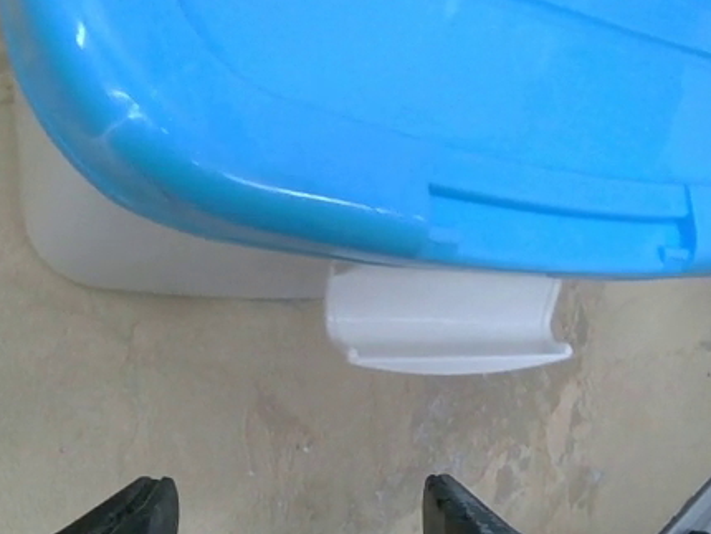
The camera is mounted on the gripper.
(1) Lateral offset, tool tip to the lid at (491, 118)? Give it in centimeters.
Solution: 4.1 cm to the right
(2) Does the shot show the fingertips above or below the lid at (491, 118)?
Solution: Below
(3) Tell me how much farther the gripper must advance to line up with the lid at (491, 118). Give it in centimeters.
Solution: Approx. 6.1 cm
